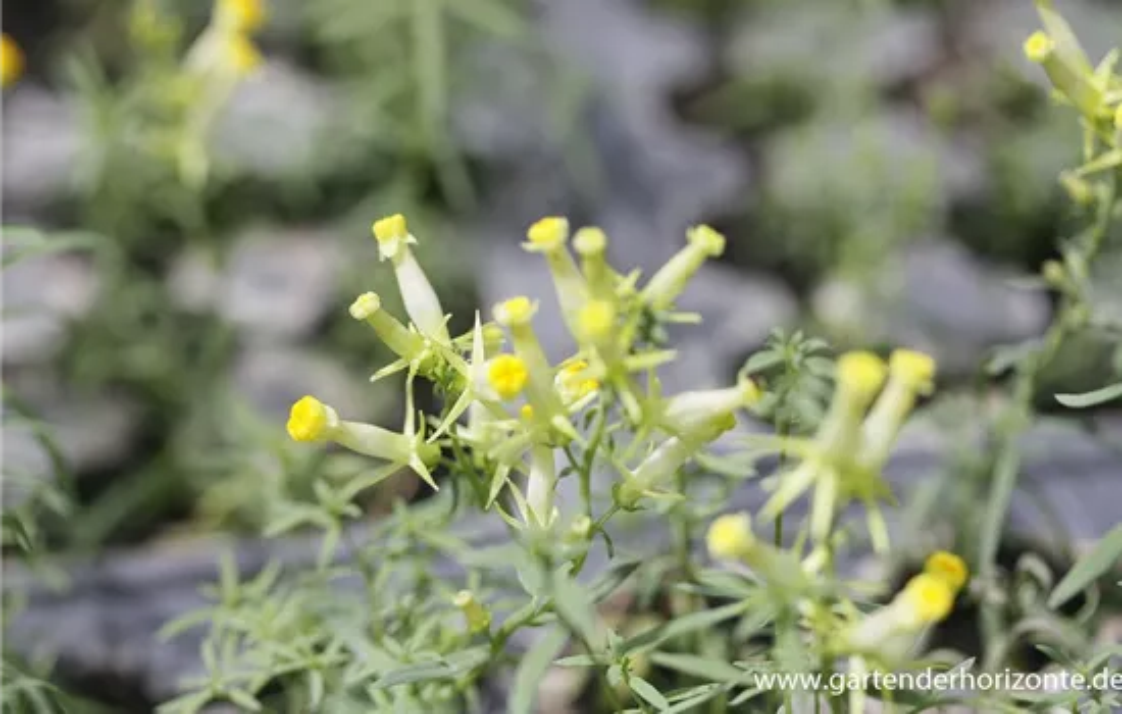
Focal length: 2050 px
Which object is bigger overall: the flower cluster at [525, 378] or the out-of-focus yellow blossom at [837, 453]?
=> The flower cluster.
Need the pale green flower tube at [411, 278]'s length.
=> 1.6 centimeters.
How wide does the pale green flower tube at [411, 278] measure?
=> 0.3 centimeters.
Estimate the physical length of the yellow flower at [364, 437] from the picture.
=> 1.8 centimeters.
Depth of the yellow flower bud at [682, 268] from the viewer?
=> 22.7 centimeters.
